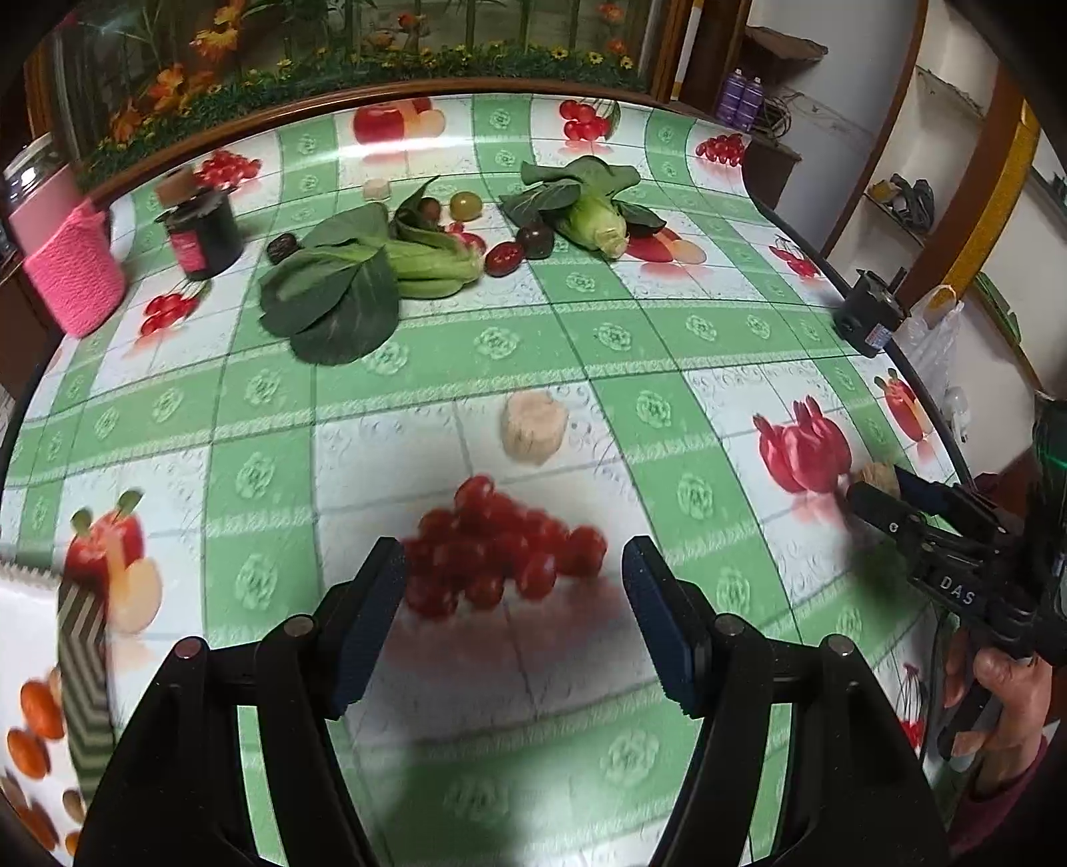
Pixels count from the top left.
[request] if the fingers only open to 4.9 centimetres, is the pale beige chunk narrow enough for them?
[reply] Yes.
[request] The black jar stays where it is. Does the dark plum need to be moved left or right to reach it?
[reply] Left.
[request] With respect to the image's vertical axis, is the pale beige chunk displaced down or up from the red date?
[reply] Down.
